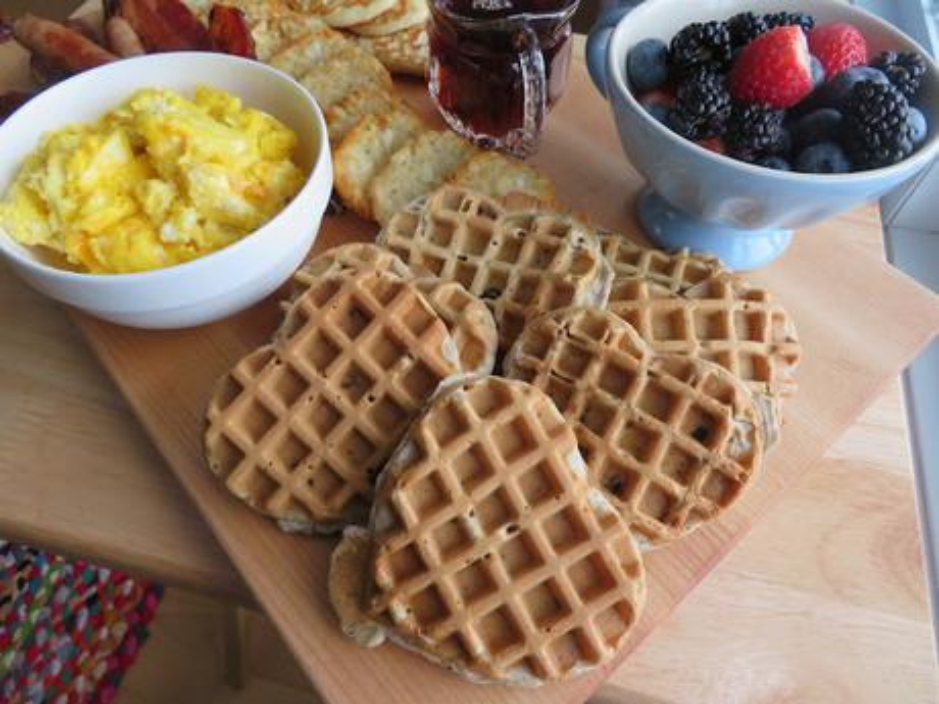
how wide would u say the waffle near column 499, row 541 is
Answer in centimeters. Leave out the unit.
10
Find the real distance, not the image one, between the blackberry near column 876, row 125 and the waffle near column 499, row 541. Answer in centimeters. Leave out the unit.
21
Is the blackberry near column 876, row 125 more than 6 cm wide, edge to edge? (yes/no)
No
